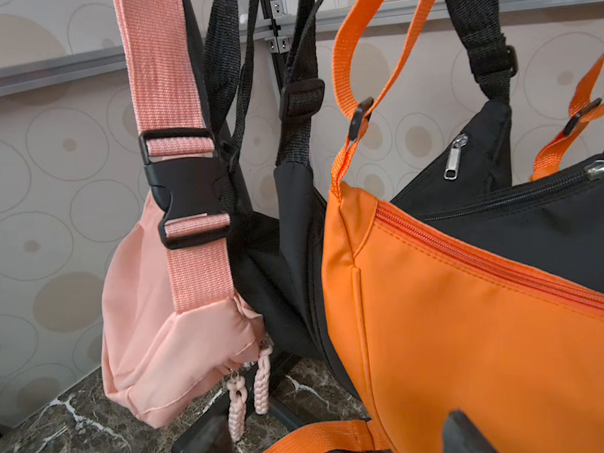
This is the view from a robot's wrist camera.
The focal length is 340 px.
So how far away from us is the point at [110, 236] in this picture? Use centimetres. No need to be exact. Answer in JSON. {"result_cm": 64}
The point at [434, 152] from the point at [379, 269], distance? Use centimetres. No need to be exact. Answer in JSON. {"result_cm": 50}
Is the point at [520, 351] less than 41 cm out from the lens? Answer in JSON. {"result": true}
